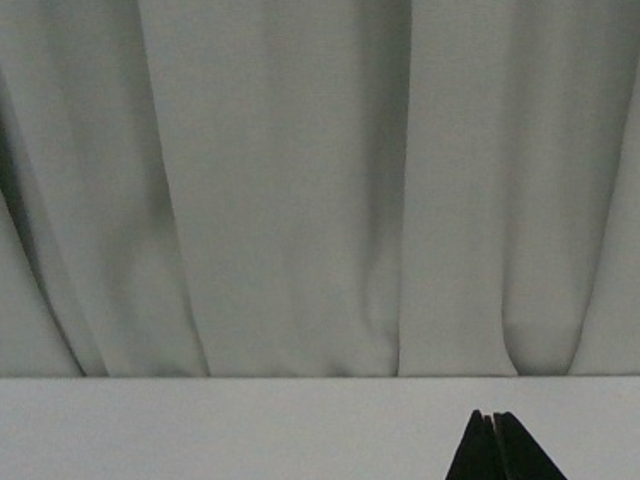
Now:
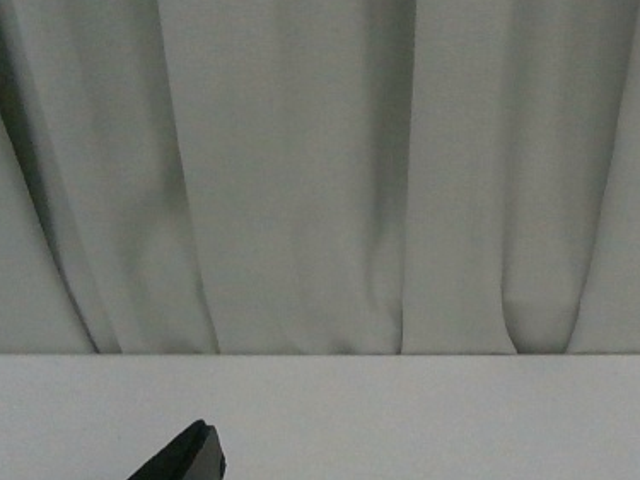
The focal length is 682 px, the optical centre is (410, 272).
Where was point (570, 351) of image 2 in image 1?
[573, 372]
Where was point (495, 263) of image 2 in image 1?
[495, 284]
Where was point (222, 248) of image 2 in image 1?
[211, 269]
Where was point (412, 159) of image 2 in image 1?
[408, 178]
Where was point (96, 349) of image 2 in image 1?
[82, 372]
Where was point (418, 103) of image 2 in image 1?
[415, 120]
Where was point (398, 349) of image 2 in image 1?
[395, 371]
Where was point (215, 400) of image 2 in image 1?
[203, 425]
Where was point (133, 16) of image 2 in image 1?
[116, 29]
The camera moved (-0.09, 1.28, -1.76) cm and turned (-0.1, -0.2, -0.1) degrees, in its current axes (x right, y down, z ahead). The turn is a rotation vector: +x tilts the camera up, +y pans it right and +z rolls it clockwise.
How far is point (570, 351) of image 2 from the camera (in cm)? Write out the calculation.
In image 1: (573, 372)
Lens distortion: small
With the camera's turn undone = (573, 372) rotated by (0.1, 0.2, 0.1) degrees = (575, 371)
Shift in y = 371 - 351 = 20 px
Pixels from centre = 371 - 272 = 99 px
Depth = (focal length * move down - pixels from centre * move ahead) / shift = (682 * 1.28 - 99 * (-1.76)) / 20 = (872.96 - (-174.24)) / 20 = 1047.2 / 20 = 52.4 cm
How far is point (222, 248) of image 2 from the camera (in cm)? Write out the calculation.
In image 1: (211, 269)
Lens distortion: small
With the camera's turn undone = (211, 269) rotated by (0.1, 0.2, 0.1) degrees = (214, 267)
Shift in y = 267 - 248 = 19 px
Pixels from centre = 267 - 272 = -5 px
Depth = (focal length * move down - pixels from centre * move ahead) / shift = (682 * 1.28 - (-5) * (-1.76)) / 19 = (872.96 - 8.8) / 19 = 864.16 / 19 = 45.5 cm
